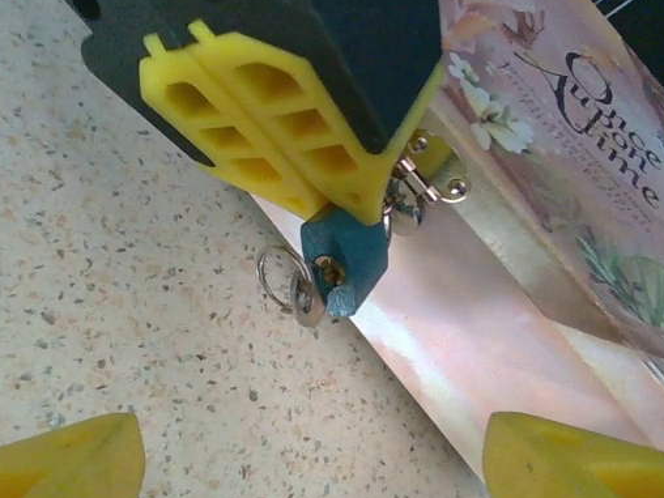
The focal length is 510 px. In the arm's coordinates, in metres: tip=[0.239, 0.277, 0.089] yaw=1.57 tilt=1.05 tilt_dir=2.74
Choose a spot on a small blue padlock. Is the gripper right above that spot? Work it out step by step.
Small blue padlock: pixel (345, 264)
Spot straight below the gripper: (163, 465)
Gap right in the image ≈ 0.009 m
Gap up in the image ≈ 0.037 m
Image right, in the arm's axes = (cos(yaw), sin(yaw)) = (cos(1.57), sin(1.57)) = (0.001, 1.000)
Image up, in the arm's axes = (-sin(yaw), cos(yaw)) = (-1.000, 0.001)
Move = gap right · image right + gap up · image up = 0.009 · (0.001, 1.000) + 0.037 · (-1.000, 0.001) = (-0.037, 0.009) m
Goal = tip + move = (0.239, 0.277) + (-0.037, 0.009) = (0.202, 0.286) m
Distance to move = √((-0.037)² + 0.009²) = 0.038 m
Lined up (within 0.02 m)? 0.038 ≥ 0.02, so no
